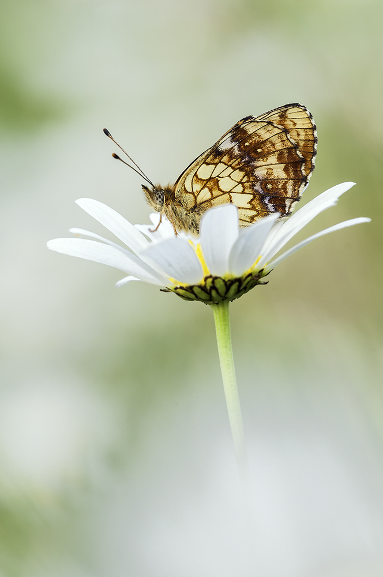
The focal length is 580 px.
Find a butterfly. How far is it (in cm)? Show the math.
Pixel: (244, 171)
Endpoints: (157, 211), (315, 135)
Span in the image = √((315 - 157)² + (211 - 135)²) = 175 px
Real span ≈ 2.4 cm
Depth = focal length · real span / span in the image = 580 · 2.4 / 175 = 8.0 cm
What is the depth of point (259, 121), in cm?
7.9
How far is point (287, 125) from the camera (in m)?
0.077
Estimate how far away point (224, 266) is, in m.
0.067
